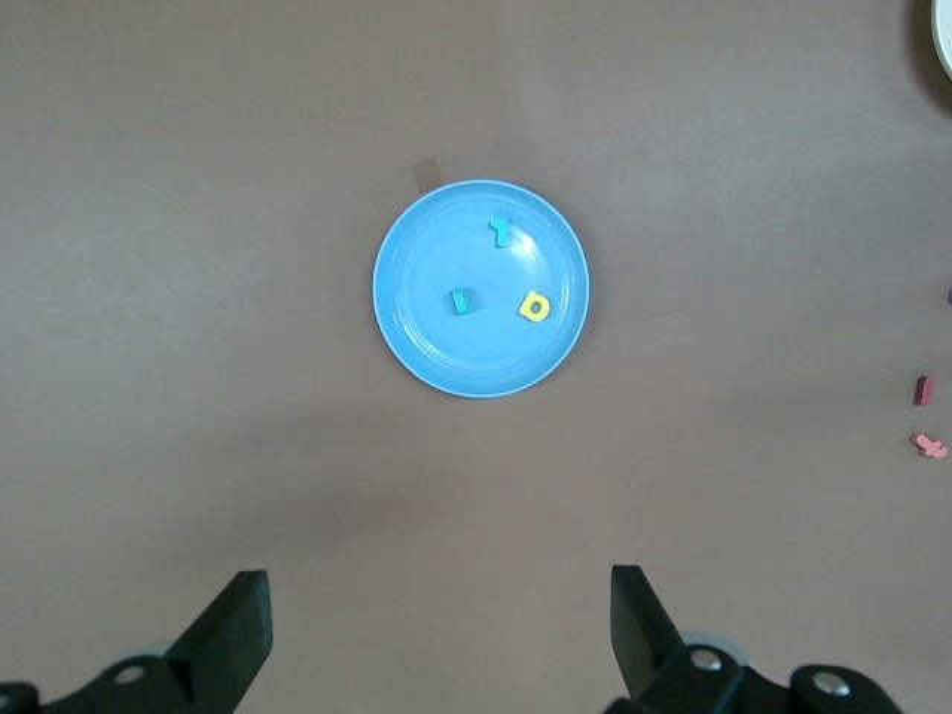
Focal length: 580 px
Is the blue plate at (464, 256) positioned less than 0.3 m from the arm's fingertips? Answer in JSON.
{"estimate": false}
